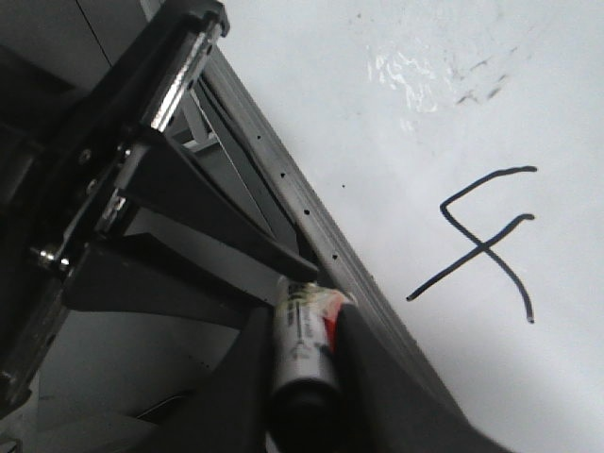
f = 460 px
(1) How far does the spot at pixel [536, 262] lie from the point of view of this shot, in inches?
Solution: 7.6 in.
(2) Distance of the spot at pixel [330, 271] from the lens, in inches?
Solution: 9.9 in.
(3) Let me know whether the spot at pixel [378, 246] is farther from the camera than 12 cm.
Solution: Yes.
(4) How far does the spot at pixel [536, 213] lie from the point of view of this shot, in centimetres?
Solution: 19.2 cm.
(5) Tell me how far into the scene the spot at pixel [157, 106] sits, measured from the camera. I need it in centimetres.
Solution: 15.6 cm.
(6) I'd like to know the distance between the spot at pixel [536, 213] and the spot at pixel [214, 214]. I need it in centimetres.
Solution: 13.2 cm.
